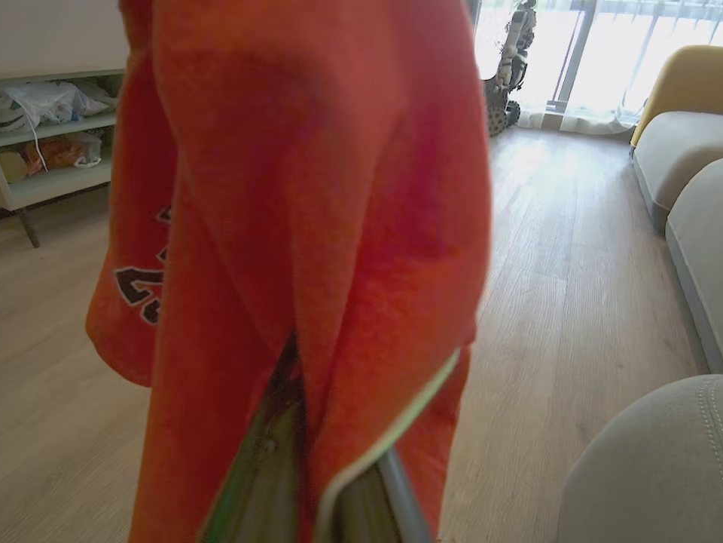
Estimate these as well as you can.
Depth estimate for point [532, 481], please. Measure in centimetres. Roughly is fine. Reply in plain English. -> In this image, the depth of point [532, 481] is roughly 64 centimetres.
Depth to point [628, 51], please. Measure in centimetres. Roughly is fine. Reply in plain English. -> From where the picture was taken, point [628, 51] is about 305 centimetres away.
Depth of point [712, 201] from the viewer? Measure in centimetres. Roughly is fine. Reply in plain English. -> The z-distance from the camera to point [712, 201] is 115 centimetres.
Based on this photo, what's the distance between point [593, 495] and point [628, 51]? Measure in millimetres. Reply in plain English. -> A string stretched from point [593, 495] to point [628, 51] would measure 3714 millimetres.
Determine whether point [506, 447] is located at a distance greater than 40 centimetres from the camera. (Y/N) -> Y
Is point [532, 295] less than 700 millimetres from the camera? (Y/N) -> N
